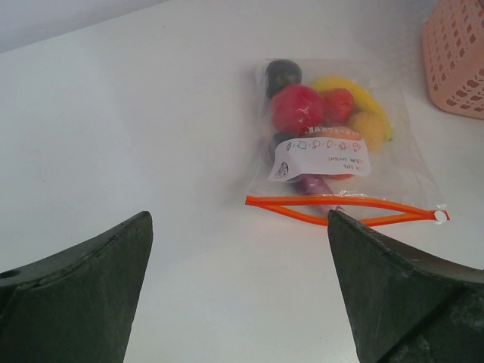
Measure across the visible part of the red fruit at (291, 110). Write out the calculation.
Actual size ≈ 7.1 cm
Opposite edges: (271, 110), (323, 110)
Size in the image = 323 - 271 = 52 px
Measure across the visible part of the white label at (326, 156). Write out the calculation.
Actual size ≈ 11.6 cm
Opposite edges: (275, 160), (368, 154)
Size in the image = √((368 - 275)² + (160 - 154)²) = 93 px
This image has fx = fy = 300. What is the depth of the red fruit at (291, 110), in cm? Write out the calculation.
Distance from the camera = focal length · actual size / size in the image = 300 · 7.1 / 52 = 41.0 cm
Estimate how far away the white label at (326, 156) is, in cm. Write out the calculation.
Distance from the camera = focal length · actual size / size in the image = 300 · 11.6 / 93 = 37.4 cm
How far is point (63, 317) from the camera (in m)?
0.07
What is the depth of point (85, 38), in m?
0.53
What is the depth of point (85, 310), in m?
0.09
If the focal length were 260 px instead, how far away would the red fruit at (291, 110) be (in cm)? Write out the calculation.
Distance from the camera = focal length · actual size / size in the image = 260 · 7.1 / 52 = 35.5 cm
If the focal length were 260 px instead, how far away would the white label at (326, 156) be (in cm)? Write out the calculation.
Distance from the camera = focal length · actual size / size in the image = 260 · 11.6 / 93 = 32.4 cm
